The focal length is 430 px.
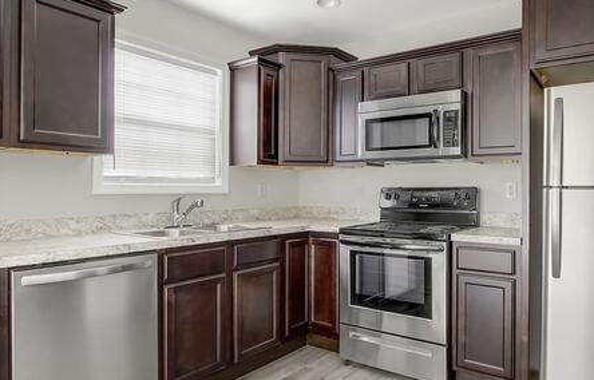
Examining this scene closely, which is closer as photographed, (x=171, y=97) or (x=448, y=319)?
(x=448, y=319)

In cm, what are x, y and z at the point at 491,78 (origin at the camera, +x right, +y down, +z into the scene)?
(129, -74, 274)

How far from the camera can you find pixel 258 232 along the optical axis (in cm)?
298

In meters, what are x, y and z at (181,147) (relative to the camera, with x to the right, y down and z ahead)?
(-0.88, -0.32, 3.41)

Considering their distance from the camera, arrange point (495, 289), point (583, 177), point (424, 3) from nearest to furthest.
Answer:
1. point (583, 177)
2. point (495, 289)
3. point (424, 3)

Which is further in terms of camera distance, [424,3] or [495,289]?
[424,3]

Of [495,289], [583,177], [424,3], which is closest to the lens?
[583,177]

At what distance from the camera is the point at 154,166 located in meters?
3.23

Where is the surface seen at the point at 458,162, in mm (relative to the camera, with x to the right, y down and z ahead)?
(1217, -206, 3132)

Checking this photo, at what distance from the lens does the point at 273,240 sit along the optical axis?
10.2ft

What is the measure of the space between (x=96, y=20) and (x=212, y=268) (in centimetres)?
153

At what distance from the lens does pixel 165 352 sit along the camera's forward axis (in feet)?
7.99

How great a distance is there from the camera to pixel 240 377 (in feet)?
9.53

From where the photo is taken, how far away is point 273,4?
127 inches

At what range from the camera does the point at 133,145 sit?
10.2 feet

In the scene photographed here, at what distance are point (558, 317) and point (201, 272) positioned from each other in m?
1.97

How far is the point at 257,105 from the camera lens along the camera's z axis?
347 centimetres

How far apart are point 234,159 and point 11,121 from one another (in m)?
1.70

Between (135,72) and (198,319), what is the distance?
1.74 meters

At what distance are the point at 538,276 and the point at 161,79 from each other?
2.91m

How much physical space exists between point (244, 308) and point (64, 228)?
1.17 metres

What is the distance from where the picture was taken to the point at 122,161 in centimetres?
303

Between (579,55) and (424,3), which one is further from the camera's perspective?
(424,3)
